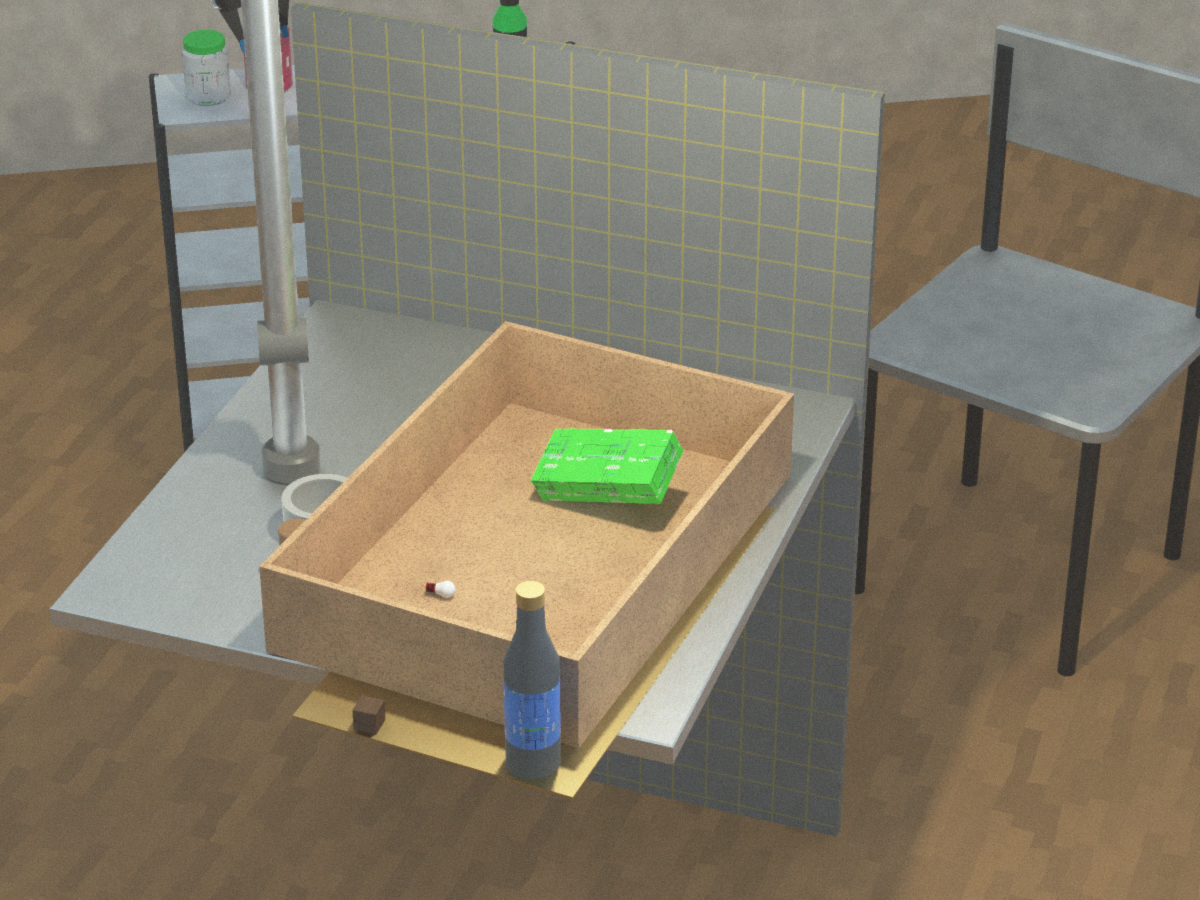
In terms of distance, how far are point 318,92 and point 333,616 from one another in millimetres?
874

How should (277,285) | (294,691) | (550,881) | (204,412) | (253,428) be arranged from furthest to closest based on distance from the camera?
(204,412)
(294,691)
(550,881)
(253,428)
(277,285)

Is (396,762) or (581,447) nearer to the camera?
(581,447)

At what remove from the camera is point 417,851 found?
4.14 m

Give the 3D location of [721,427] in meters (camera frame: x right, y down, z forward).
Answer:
(0.152, -0.028, 3.607)

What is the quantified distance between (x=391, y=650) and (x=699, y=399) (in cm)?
60.2

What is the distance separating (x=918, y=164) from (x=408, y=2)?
109.4 cm

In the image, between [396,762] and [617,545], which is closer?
[617,545]

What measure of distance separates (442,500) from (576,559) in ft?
0.68

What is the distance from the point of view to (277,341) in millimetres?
3491

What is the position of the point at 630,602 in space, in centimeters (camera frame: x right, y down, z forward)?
(3.4, 16.9, 319.3)

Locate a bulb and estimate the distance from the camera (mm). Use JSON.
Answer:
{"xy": [441, 588], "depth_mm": 3374}

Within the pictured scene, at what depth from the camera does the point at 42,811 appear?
13.829 feet

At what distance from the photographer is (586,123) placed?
368.1 centimetres

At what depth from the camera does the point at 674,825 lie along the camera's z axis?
4.19 metres

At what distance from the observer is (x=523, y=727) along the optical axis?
121.08 inches

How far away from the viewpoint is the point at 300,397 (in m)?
3.55

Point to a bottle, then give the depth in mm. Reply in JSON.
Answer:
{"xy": [531, 690], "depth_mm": 3046}

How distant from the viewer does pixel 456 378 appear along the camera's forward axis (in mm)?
3573
